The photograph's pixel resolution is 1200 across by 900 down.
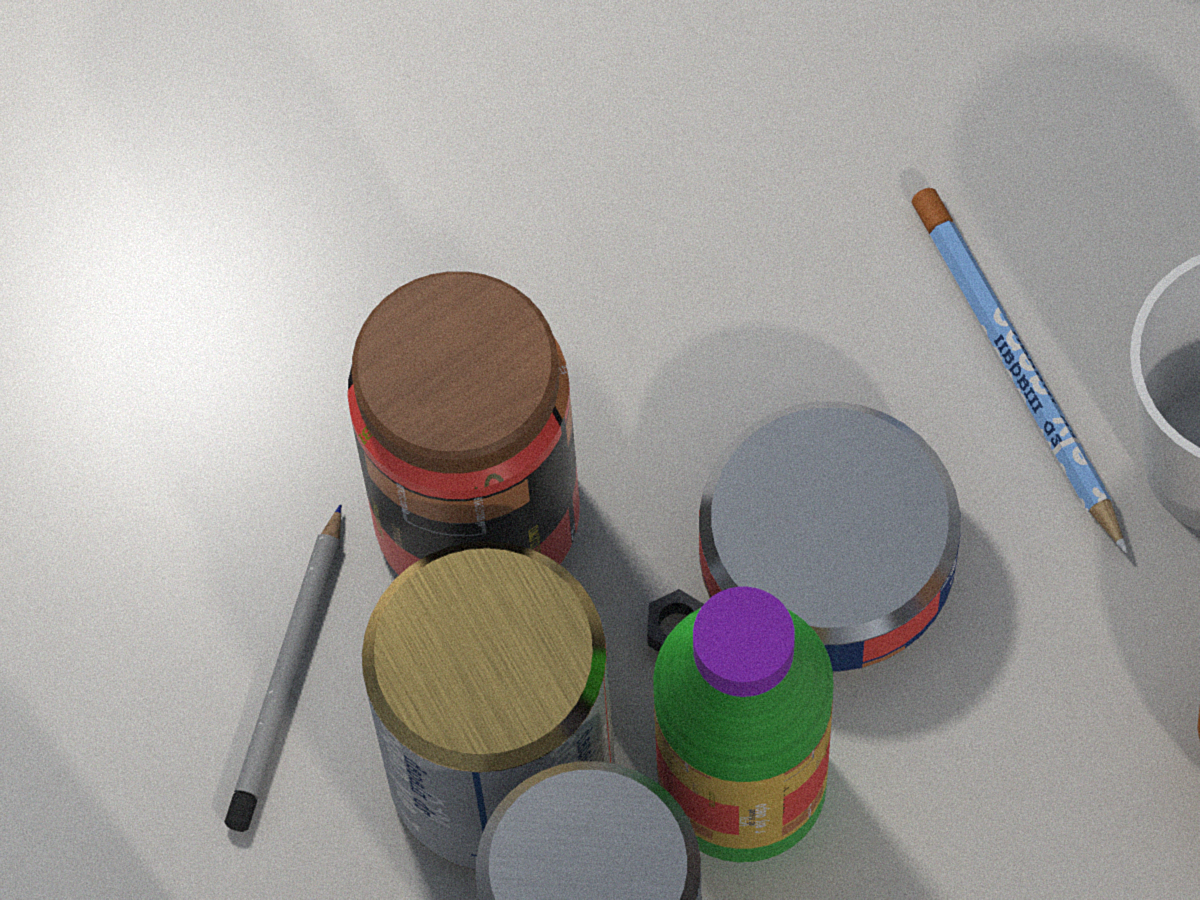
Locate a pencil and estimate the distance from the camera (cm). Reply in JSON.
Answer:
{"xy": [1017, 361], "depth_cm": 139.9}

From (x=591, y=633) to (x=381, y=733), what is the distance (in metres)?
0.072

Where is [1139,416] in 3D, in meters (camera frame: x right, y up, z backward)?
(0.173, 0.011, -1.339)

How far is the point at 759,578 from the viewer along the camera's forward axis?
1343 mm

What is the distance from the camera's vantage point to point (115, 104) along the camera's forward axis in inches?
57.36

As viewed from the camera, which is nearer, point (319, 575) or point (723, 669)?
point (723, 669)

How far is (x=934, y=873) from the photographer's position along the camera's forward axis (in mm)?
1340

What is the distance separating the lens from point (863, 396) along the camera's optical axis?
1.406 m

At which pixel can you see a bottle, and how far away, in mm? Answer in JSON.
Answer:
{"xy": [744, 724], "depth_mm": 1244}

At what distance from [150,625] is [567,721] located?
0.635 feet

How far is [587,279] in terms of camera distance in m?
1.425

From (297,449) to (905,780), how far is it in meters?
0.233

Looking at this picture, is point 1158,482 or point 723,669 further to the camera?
point 1158,482

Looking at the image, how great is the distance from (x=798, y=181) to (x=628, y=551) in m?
0.149

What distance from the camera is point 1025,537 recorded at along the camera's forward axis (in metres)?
1.384

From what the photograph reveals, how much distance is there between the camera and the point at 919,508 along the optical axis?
4.434ft

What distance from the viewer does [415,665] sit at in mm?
1255

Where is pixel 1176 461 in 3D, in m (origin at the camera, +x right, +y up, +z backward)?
(0.183, -0.004, -1.323)
